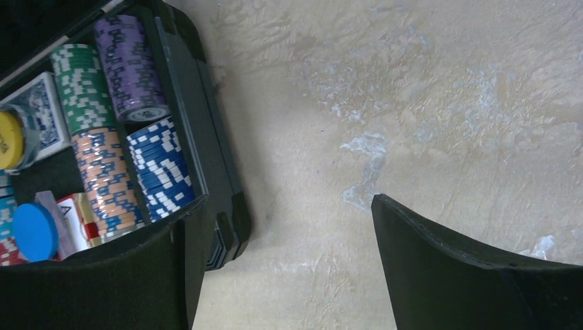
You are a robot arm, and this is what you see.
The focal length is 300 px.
- Compared with the point at <545, 84>, is the point at <291, 130> farther from the camera?
- Yes.
- Point to any blue chips, then give the depth in centimeters.
- <161, 168>, 20.4 centimeters
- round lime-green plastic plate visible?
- No.
